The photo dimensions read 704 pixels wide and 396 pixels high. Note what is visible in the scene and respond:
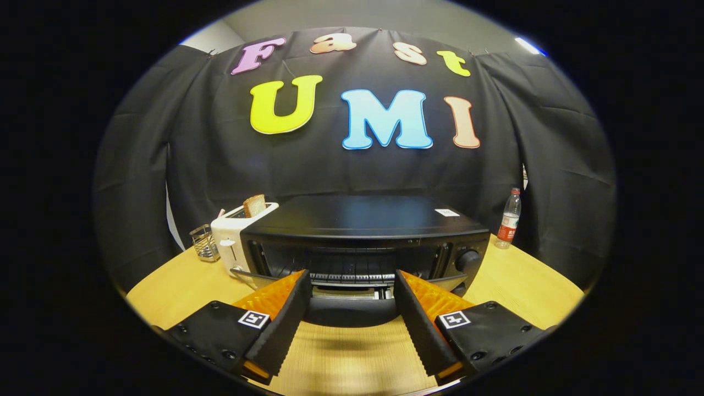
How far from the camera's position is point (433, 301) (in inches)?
3.39

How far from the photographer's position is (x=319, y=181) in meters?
0.614

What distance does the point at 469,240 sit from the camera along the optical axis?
0.178 meters

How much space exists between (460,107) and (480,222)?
0.632 m

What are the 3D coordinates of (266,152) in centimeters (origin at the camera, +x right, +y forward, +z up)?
(-33.7, 57.4, 20.8)

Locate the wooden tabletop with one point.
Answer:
(181, 286)

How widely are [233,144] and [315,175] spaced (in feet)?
1.273

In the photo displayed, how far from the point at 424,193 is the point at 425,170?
105 millimetres

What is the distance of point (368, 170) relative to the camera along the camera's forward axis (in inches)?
24.42

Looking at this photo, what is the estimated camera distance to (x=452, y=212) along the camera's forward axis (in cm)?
25.7

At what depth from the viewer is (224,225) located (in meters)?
0.271

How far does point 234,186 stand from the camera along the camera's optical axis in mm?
578

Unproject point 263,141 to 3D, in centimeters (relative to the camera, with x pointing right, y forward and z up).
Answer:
(-35.2, 56.4, 25.8)

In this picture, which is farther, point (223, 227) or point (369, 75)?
point (369, 75)

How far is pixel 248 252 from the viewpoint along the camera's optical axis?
18.7 cm

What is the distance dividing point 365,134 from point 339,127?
3.91 inches

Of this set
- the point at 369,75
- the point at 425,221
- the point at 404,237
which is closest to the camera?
the point at 404,237

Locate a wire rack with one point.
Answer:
[352, 272]
